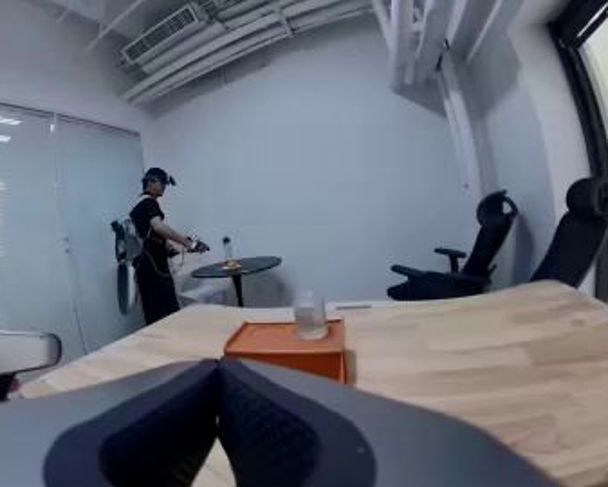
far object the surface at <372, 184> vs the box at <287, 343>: the surface at <372, 184>
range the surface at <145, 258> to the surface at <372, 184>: 2.0 m
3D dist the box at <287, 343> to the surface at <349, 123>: 2.2 m
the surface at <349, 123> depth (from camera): 2.4 m
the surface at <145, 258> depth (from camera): 1.9 m
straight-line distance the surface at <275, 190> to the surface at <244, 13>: 1.7 m
